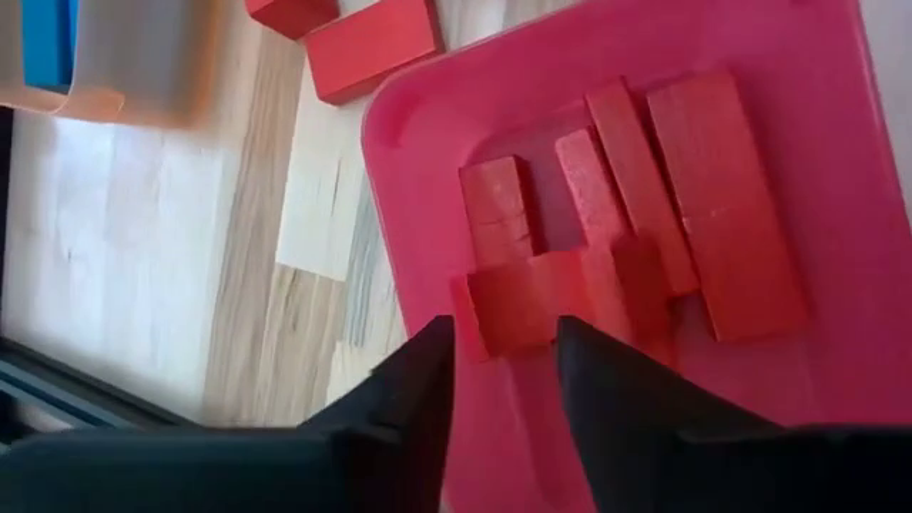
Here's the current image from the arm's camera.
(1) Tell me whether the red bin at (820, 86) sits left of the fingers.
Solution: no
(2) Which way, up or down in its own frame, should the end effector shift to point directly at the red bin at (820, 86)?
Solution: up
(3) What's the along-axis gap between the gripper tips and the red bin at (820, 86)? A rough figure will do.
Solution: 7 centimeters
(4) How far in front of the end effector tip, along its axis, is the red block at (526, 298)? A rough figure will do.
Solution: 4 centimeters
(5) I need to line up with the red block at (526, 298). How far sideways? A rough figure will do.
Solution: right by 1 centimeter
